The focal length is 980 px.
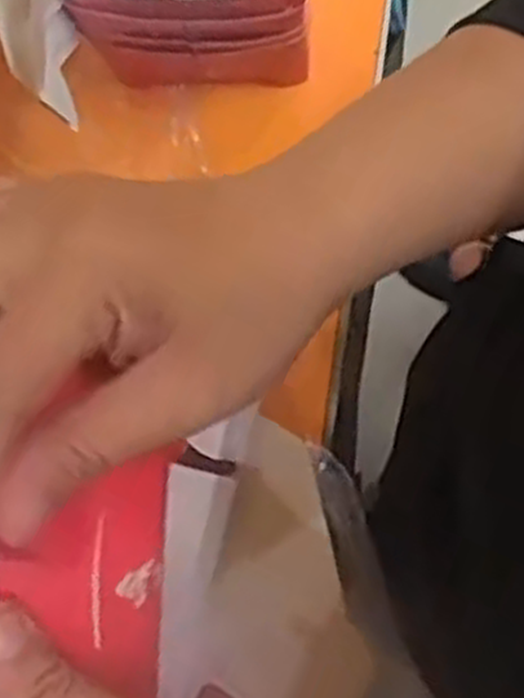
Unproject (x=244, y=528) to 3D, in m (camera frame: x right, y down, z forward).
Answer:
(-0.008, 0.080, 0.465)

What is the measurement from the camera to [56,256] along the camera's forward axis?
0.810 feet

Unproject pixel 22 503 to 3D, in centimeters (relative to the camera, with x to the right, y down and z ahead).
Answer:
(-6.0, 3.8, 25.8)

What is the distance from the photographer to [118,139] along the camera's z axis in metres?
0.54

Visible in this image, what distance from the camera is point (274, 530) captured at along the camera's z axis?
46.6 centimetres

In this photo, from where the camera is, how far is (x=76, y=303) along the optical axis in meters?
0.24

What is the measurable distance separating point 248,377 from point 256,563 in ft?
0.72

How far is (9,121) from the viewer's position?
21.13 inches

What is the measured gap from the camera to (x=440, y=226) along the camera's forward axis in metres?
0.31

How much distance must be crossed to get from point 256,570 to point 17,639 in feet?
0.65

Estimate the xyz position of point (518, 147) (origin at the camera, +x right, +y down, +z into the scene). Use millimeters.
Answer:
(82, -64, 303)

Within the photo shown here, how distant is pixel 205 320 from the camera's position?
0.837 ft

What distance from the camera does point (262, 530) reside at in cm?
46.5

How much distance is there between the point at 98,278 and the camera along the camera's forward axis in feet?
0.80
